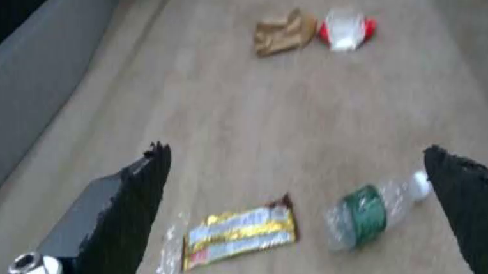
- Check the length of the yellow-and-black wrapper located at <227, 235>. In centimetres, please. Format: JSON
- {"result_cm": 19.9}
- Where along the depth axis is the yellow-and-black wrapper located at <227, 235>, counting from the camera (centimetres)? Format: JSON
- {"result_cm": 53.5}
